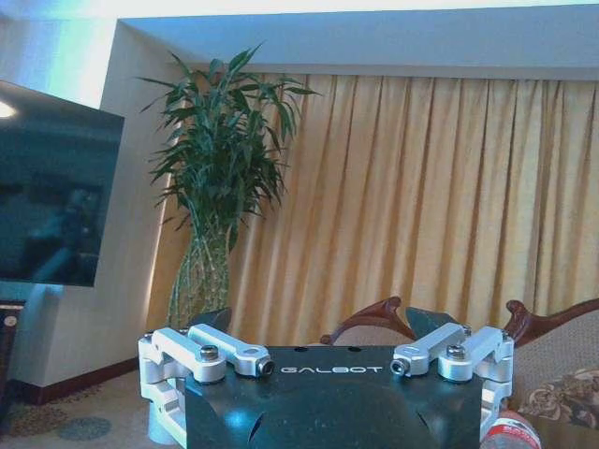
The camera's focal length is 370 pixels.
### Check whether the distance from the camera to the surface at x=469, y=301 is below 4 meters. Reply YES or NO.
YES.

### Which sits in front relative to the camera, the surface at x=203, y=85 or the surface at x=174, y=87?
The surface at x=174, y=87.

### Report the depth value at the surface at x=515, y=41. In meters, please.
Roughly 1.89 meters.

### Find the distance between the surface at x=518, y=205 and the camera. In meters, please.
Roughly 2.23 meters.

